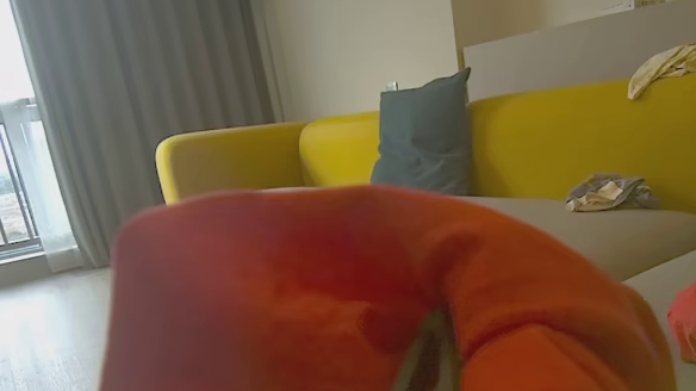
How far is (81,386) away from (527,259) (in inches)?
74.75

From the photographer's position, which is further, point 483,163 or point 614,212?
point 483,163

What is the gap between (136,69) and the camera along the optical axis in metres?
3.50

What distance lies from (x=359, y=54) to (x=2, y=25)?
5.668ft

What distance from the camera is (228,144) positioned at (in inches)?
113.10

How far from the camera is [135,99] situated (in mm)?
3498

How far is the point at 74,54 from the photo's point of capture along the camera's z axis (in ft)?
11.02

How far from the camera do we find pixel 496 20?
2420mm

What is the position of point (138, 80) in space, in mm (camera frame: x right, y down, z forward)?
(-1081, -599, 3508)

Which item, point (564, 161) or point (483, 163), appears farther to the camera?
point (483, 163)

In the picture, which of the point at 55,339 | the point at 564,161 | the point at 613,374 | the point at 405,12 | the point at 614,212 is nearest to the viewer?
the point at 613,374

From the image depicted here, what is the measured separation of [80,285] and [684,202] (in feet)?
8.79

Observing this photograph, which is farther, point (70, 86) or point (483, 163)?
point (70, 86)

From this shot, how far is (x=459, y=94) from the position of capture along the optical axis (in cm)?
189.9

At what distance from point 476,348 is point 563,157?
5.200ft

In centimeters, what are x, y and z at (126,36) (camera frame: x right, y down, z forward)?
(-112.0, -81.7, 346.7)

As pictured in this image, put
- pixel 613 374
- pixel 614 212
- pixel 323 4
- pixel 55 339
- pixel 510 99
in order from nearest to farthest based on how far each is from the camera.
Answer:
pixel 613 374, pixel 614 212, pixel 510 99, pixel 55 339, pixel 323 4

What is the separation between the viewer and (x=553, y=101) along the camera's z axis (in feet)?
5.29

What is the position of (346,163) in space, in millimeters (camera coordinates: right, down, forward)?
(-3, -131, 2589)

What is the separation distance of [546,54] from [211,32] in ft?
7.61

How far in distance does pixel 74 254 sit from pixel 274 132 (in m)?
1.33

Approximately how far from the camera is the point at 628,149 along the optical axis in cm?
137.3

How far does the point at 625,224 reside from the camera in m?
1.10
